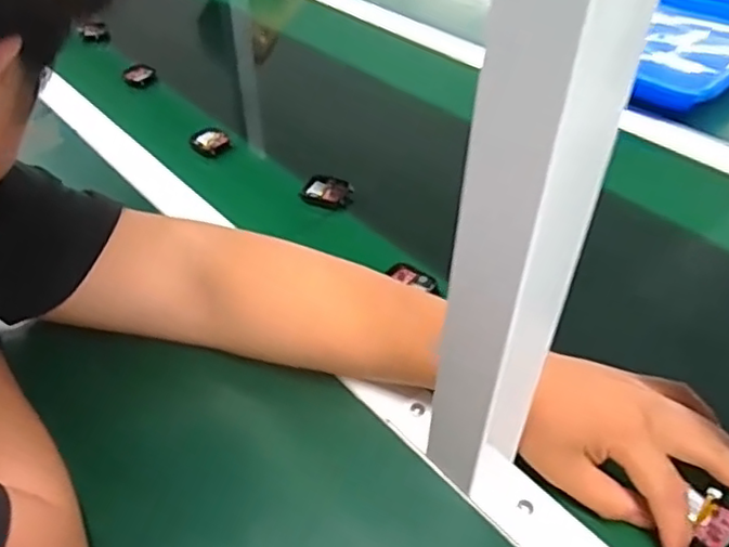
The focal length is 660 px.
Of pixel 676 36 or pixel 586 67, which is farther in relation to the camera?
pixel 676 36

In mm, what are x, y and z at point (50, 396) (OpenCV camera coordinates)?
(-279, 110, 552)

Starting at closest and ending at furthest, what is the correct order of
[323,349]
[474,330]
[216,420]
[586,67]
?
[586,67], [474,330], [323,349], [216,420]

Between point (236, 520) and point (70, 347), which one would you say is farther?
point (236, 520)

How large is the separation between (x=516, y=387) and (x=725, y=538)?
16.2cm

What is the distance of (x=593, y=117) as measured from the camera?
25.7 centimetres

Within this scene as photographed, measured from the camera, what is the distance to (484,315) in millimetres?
324

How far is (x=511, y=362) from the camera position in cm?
33.5

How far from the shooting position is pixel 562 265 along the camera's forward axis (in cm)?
31.2

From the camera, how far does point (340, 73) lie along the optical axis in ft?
6.265

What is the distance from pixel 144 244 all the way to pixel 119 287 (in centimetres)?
3.6

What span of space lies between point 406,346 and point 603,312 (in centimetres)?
22.9

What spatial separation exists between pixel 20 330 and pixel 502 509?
401 mm

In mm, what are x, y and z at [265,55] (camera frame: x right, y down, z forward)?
(-275, -582, 1837)

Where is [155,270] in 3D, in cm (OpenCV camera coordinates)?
(-15.2, -0.2, 46.7)

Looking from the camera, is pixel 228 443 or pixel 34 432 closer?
pixel 34 432

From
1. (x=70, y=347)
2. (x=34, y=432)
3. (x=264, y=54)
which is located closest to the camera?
(x=34, y=432)

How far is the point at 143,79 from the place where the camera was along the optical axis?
0.835 metres

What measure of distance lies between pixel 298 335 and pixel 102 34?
2.235ft

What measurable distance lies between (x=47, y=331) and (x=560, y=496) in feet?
1.373

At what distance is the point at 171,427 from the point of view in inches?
23.90

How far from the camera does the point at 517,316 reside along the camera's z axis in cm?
31.1

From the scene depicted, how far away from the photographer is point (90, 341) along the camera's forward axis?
1.827 ft
